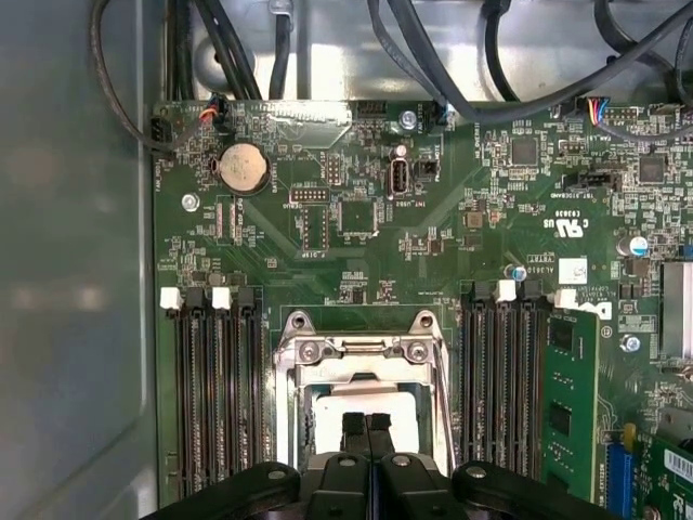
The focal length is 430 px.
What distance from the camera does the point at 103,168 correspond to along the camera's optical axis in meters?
0.15

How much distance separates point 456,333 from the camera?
190 millimetres

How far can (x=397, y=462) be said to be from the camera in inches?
4.40

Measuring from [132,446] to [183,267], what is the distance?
0.246 ft

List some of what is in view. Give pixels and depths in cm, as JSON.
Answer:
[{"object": "cpu cover", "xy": [357, 349], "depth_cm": 18.3}]

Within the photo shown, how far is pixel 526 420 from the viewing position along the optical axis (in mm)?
189

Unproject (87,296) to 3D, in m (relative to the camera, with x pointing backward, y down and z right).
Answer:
(-0.140, 0.010, -0.085)

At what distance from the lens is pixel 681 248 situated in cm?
19.0

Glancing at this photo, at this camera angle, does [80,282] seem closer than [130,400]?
Yes

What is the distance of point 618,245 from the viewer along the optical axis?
0.623ft

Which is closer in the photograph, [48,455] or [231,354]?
[48,455]

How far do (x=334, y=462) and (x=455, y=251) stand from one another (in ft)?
0.36

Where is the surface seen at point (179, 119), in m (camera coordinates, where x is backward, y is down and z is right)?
(-0.184, -0.063, -0.071)

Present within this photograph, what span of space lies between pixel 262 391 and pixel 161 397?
0.144ft

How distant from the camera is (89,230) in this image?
5.59 inches

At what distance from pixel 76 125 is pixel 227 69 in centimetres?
8.0

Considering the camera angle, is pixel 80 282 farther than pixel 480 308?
No

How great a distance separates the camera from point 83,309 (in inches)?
5.44
